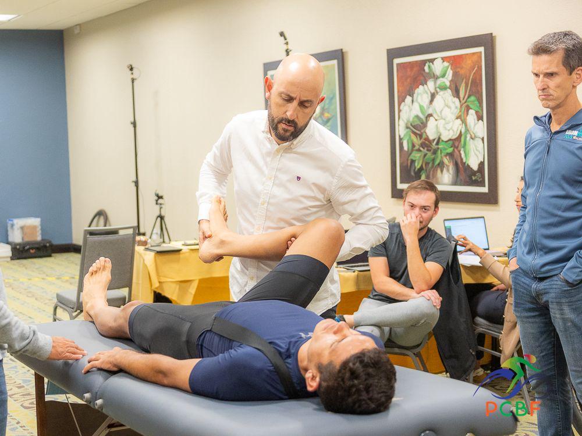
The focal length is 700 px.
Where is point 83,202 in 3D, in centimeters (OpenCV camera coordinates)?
(-261, -20, 884)

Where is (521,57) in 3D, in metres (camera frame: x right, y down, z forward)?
(1.26, -0.88, 3.85)

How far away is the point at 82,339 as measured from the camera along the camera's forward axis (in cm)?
234

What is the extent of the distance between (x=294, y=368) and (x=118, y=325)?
88 centimetres

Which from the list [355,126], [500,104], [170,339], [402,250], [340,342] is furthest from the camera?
[355,126]

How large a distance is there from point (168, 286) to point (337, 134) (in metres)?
1.63

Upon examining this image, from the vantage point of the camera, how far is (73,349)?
2.11m

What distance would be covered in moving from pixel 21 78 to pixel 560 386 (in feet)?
26.4

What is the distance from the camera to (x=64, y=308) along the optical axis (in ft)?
13.1

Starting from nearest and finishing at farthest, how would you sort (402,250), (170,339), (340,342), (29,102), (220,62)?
1. (340,342)
2. (170,339)
3. (402,250)
4. (220,62)
5. (29,102)

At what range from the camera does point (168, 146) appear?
6992 millimetres

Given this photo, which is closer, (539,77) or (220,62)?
(539,77)

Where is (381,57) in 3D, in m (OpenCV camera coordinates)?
(0.60, -1.07, 4.68)

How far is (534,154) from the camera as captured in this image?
2160 millimetres

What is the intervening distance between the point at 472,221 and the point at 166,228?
10.8 ft

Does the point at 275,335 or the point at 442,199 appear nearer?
the point at 275,335

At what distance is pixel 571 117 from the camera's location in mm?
2084

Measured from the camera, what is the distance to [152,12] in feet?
23.1

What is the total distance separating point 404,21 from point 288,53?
91cm

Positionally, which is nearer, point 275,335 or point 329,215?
point 275,335

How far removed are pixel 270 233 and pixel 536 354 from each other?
91 centimetres

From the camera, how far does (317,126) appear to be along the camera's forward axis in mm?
2215

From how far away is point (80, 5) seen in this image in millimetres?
7324
